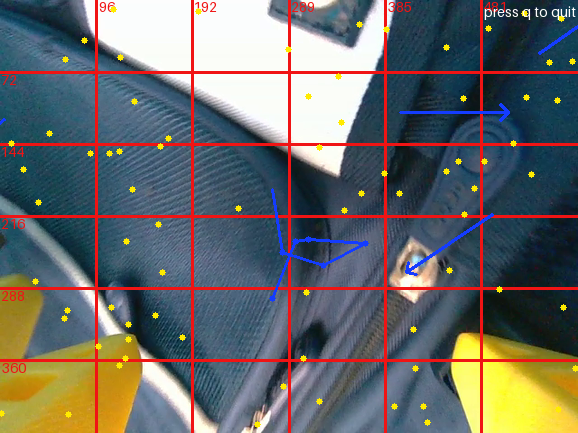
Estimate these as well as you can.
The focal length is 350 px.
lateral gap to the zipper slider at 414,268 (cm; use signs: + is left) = -2.8
